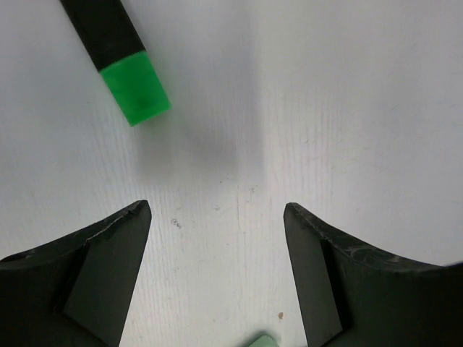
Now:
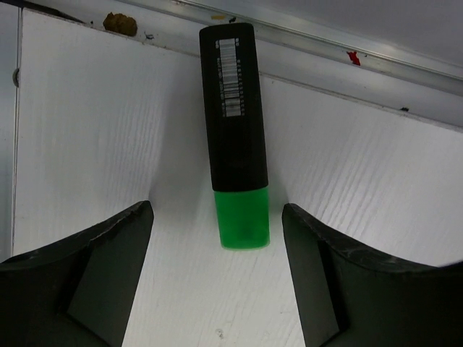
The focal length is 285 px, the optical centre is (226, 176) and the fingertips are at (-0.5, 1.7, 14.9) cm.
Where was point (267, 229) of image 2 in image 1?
[161, 90]
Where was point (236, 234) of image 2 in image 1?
[134, 107]
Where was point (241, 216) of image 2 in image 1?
[132, 86]
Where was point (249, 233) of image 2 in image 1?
[146, 101]
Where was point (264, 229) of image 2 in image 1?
[158, 92]
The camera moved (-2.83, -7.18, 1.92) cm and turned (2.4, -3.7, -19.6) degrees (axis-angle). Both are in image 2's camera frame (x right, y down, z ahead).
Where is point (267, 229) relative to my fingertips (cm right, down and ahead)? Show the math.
Match in image 1: (161, 90)
Lens distortion: small
With the camera's turn undone = (161, 90) rotated by (-2.4, 3.7, 19.6) degrees = (210, 90)
Shift in y = 90 − 229 = -139 px
Pixels from centre = 90 − 176 = -86 px
Depth = (focal length × move down − pixels from centre × move ahead) ÷ shift = (285 × (-7.18) − (-86) × 1.92) ÷ (-139) = (-2046.3 − (-165.12)) ÷ (-139) = -1881.18 ÷ (-139) = 13.5 cm
Right of the camera = (x − centre x) × depth ÷ focal length = (267 − 226) × 13.5 ÷ 285 = 1.9 cm
Down from the camera = (y − centre y) × depth ÷ focal length = (229 − 176) × 13.5 ÷ 285 = 2.5 cm
From the fingertips = (right, down, depth) − fingertips = (1.9, 2.5, 13.5) − (-0.5, 1.7, 14.9) = (2.4, 0.8, -1.4) cm
Would closing now pinch that exact spot? maybe
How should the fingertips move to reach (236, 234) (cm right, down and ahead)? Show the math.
Match in image 1: (134, 107)
Lens distortion: small
With the camera's turn undone = (134, 107) rotated by (-2.4, 3.7, 19.6) degrees = (180, 97)
Shift in y = 97 − 234 = -137 px
Pixels from centre = 97 − 176 = -79 px
Depth = (focal length × move down − pixels from centre × move ahead) ÷ shift = (285 × (-7.18) − (-79) × 1.92) ÷ (-137) = (-2046.3 − (-151.68)) ÷ (-137) = -1894.62 ÷ (-137) = 13.8 cm
Right of the camera = (x − centre x) × depth ÷ focal length = (236 − 226) × 13.8 ÷ 285 = 0.5 cm
Down from the camera = (y − centre y) × depth ÷ focal length = (234 − 176) × 13.8 ÷ 285 = 2.8 cm
From the fingertips = (right, down, depth) − fingertips = (0.5, 2.8, 13.8) − (-0.5, 1.7, 14.9) = (1.0, 1.1, -1.1) cm
Would closing now pinch that exact spot? yes
